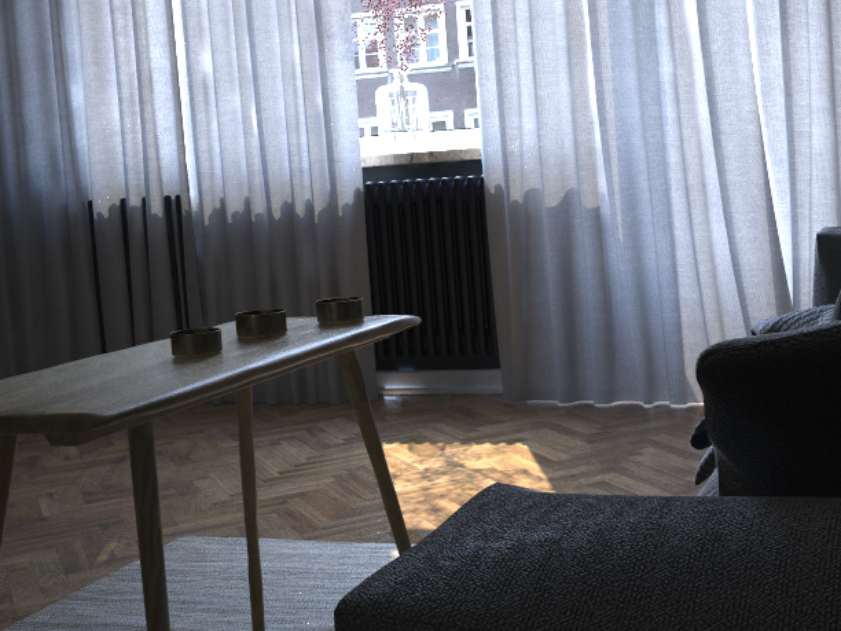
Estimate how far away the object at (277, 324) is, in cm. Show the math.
Opposite edges: (171, 344), (361, 304)
Real size ~ 27.6 cm
Size in the image = sqrt((361 - 171)**2 + (344 - 304)**2) = 194 px
Focal length ~ 1220 px
Distance from the camera = focal length * real size / size in the image = 1220 * 27.6 / 194 = 173.6 cm
